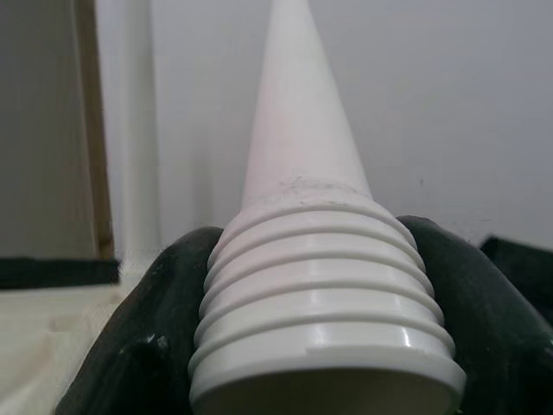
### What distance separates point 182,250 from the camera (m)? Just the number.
0.073

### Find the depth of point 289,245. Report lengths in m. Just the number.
0.059

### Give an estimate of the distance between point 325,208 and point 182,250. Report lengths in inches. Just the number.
1.2

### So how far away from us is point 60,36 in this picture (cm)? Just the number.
81.9

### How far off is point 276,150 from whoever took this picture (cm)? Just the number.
8.6

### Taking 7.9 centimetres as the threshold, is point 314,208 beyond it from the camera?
No.

